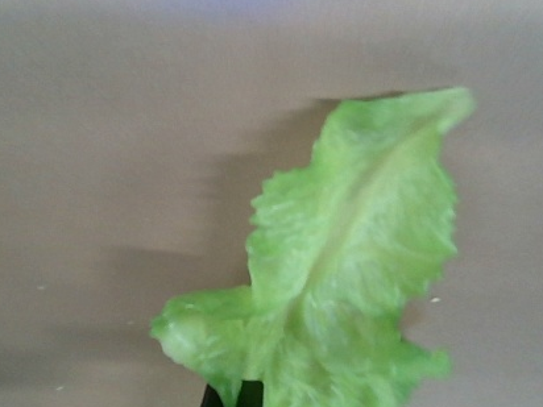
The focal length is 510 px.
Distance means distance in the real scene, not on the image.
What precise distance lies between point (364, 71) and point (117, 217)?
95mm

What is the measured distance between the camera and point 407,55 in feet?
0.499

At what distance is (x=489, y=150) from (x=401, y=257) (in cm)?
4.8

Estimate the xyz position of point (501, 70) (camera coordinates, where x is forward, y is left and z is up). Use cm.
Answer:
(15.3, -6.8, 4.0)

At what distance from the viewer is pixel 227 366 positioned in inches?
5.74

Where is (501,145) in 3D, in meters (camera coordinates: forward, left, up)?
(0.163, -0.073, 0.018)

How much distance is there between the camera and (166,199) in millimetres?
173

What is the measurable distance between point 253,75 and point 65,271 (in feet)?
0.329

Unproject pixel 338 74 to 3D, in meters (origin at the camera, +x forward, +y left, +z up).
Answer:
(0.155, -0.020, 0.039)

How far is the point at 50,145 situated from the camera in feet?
0.546

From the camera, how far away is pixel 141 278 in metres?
0.187

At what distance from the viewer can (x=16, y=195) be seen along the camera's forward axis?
17.4 cm

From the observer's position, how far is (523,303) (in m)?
0.188

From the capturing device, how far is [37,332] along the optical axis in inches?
7.83

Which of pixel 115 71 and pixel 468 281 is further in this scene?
pixel 468 281

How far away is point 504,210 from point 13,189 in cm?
16.6

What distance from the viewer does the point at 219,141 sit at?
164 millimetres

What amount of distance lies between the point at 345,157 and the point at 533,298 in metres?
0.098

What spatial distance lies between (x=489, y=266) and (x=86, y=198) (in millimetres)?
143
